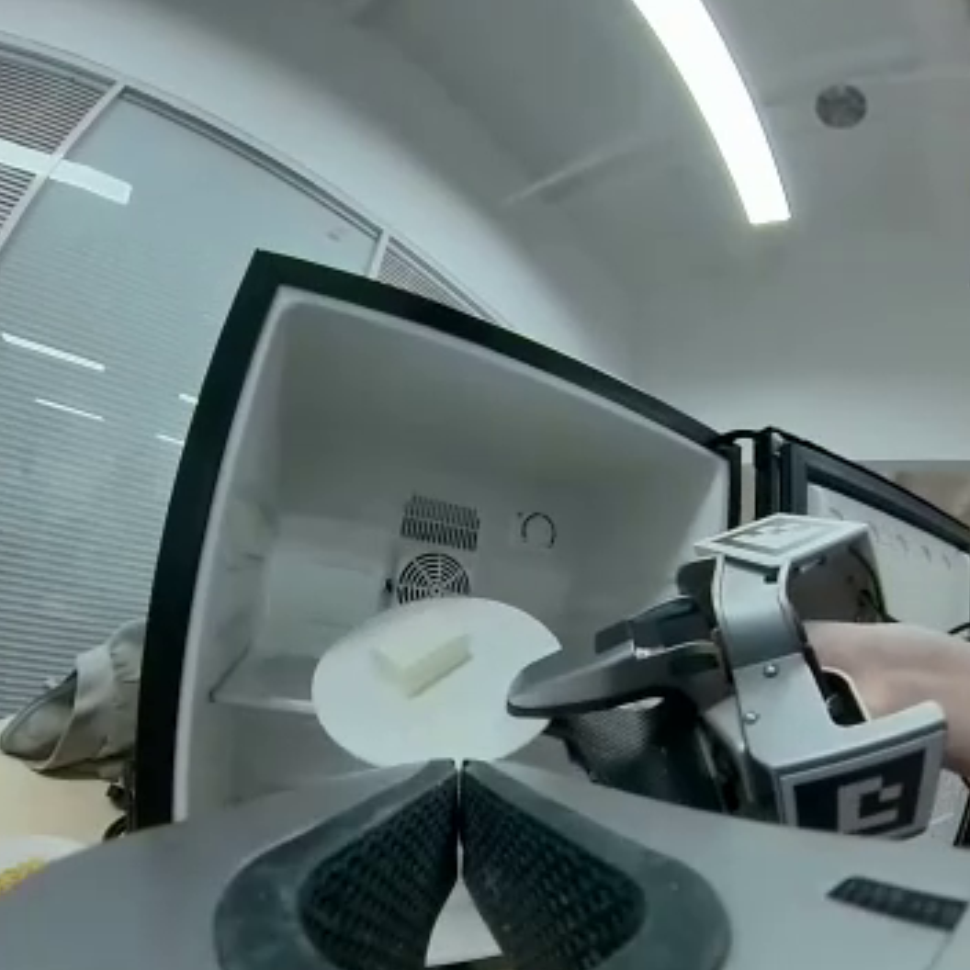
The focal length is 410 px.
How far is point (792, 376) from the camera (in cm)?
215.7
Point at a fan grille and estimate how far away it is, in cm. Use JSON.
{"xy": [431, 574], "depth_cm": 43.5}
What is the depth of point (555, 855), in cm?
6.9
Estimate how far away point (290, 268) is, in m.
0.21
